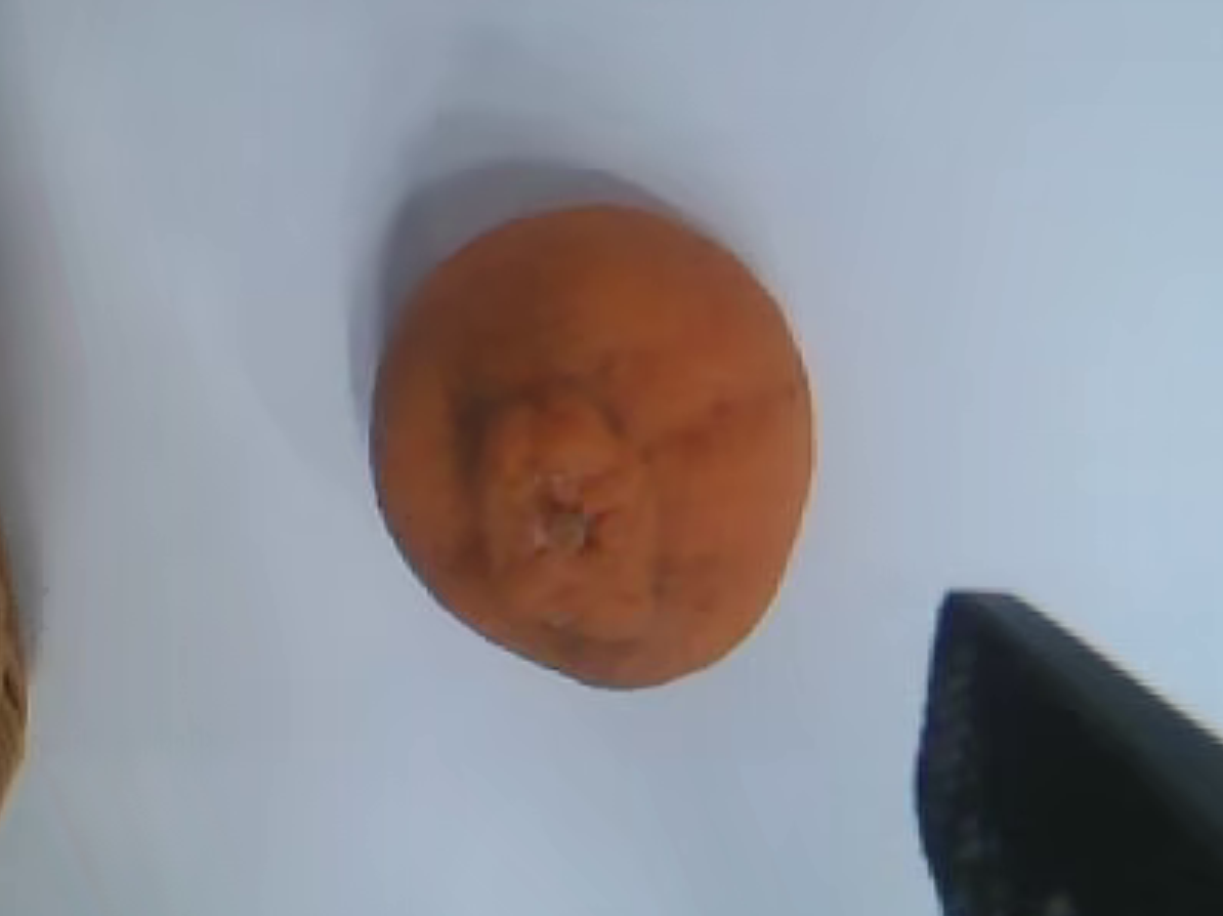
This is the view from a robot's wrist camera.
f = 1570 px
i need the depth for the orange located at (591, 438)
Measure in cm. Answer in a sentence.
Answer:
It's about 25.6 cm away.
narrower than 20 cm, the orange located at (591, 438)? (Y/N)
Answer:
Y.
